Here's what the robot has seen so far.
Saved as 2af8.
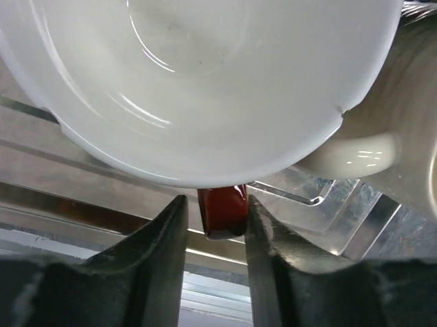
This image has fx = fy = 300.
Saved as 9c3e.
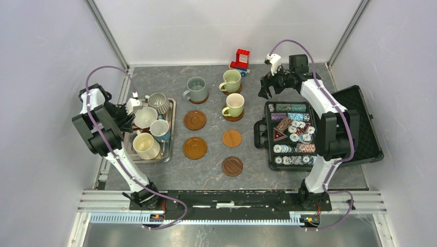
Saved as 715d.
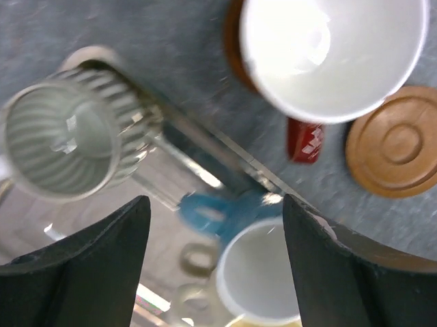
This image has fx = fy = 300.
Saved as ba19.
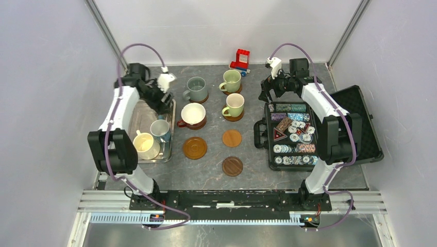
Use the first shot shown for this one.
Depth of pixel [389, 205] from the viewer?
22.4 cm
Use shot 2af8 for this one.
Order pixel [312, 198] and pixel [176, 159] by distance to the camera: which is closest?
pixel [176, 159]
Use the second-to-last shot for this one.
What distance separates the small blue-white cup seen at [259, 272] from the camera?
22.2 cm
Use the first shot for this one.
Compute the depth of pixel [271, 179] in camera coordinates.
19.6 cm
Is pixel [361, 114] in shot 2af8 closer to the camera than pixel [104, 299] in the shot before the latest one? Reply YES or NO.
NO
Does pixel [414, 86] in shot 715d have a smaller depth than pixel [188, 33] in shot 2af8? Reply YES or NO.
NO
